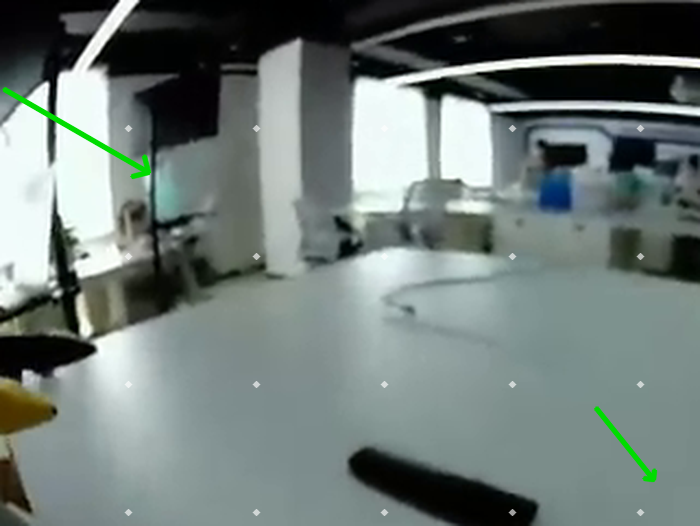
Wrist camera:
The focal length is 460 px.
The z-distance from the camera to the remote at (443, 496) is 27 centimeters.
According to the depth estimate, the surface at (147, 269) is 220 centimeters from the camera.
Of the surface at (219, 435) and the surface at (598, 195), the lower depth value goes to the surface at (219, 435).
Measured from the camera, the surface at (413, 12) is 348 centimeters away.
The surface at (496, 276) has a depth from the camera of 98 centimeters.
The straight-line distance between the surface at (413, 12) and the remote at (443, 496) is 395 centimeters.
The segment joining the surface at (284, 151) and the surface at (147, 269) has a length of 203 centimeters.
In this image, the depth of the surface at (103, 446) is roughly 41 centimeters.
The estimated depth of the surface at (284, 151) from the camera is 393 centimeters.
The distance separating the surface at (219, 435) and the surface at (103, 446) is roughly 14 centimeters.
